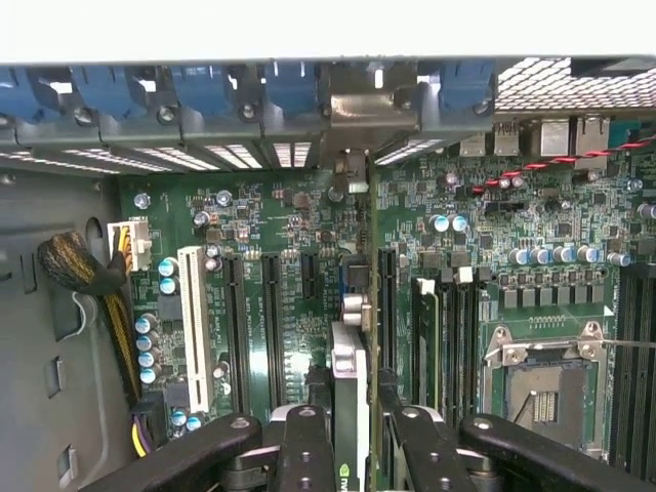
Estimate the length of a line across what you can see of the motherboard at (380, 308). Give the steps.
Real span ≈ 27.5 cm
Edge pixels: (134, 311), (618, 306)
Apparent span = √((618 - 134)² + (311 - 306)²) = 484 px
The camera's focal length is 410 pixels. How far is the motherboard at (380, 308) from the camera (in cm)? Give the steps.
Depth = focal length · real span / apparent span = 410 · 27.5 / 484 = 23.3 cm
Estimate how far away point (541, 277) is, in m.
0.229
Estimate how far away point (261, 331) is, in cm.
22.1
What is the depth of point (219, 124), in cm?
10.3
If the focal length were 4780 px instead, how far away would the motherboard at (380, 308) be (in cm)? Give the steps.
Depth = focal length · real span / apparent span = 4780 · 27.5 / 484 = 271.6 cm
